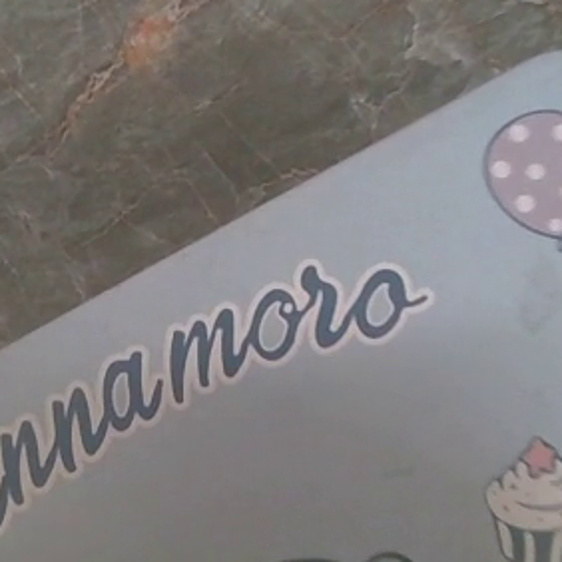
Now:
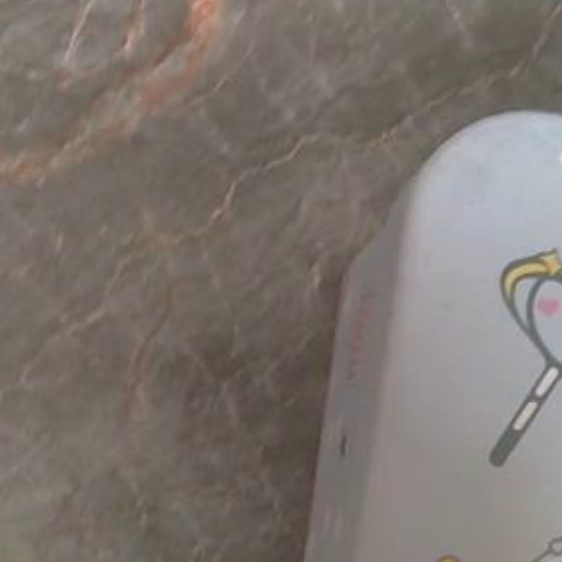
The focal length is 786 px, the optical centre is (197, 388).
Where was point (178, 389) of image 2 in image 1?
out of view
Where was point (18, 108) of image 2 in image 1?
out of view
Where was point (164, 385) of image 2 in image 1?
out of view
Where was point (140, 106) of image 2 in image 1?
out of view
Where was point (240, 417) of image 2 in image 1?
out of view
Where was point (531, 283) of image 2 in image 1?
moved
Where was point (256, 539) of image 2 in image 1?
out of view
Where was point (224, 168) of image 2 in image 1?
out of view
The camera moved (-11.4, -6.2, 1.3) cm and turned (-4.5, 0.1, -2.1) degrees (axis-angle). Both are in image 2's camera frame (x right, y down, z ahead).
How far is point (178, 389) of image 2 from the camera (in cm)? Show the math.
In image 1: out of view, so can't triangulate
Depth by eye ≈ 16.9 cm
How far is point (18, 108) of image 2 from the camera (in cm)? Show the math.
In image 1: out of view, so can't triangulate
Depth by eye ≈ 16.9 cm
